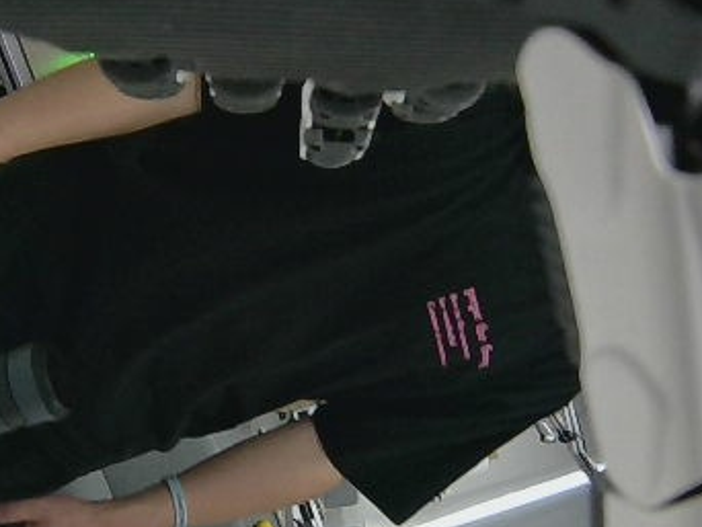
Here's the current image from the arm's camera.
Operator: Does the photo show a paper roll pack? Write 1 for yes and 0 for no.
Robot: 0
Operator: Point to the person. If it isn't there, say "can't see it".
Robot: (204, 298)
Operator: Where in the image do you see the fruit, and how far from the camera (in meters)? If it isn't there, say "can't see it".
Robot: can't see it
Operator: Distance of point (510, 347) relative to point (659, 64)? I need it in meters.
Robot: 1.066 metres.
